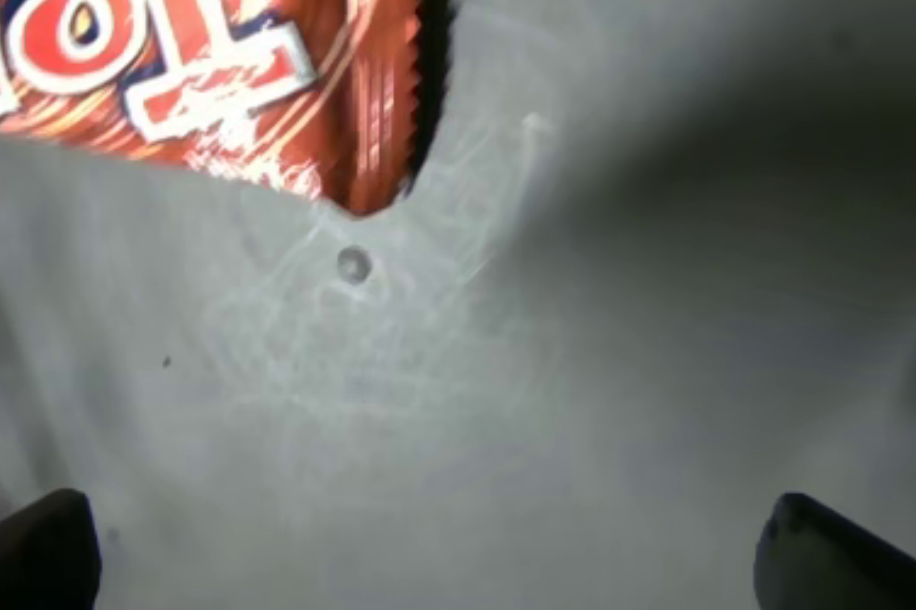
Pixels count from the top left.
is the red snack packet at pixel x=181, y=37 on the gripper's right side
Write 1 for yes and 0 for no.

0

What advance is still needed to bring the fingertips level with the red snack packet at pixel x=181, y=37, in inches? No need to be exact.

2 in

